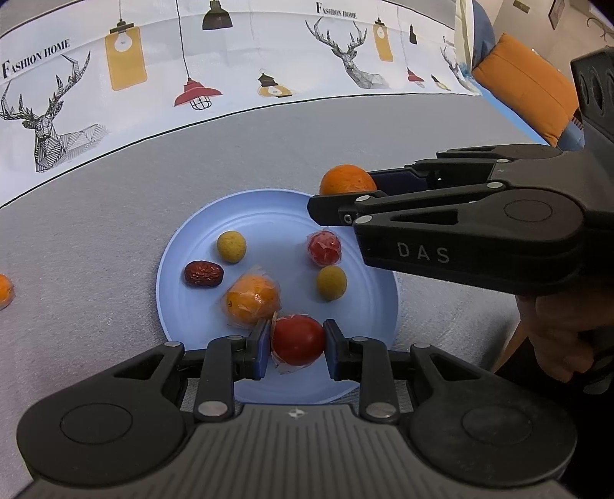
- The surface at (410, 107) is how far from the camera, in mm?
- About 548 millimeters.
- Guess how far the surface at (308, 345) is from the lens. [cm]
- About 13.4 centimeters.
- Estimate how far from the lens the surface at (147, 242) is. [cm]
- About 24.7 centimeters.
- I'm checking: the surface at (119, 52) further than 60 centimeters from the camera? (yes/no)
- No.
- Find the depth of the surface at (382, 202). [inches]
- About 4.7 inches.
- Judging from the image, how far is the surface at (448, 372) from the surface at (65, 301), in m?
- About 0.286 meters.
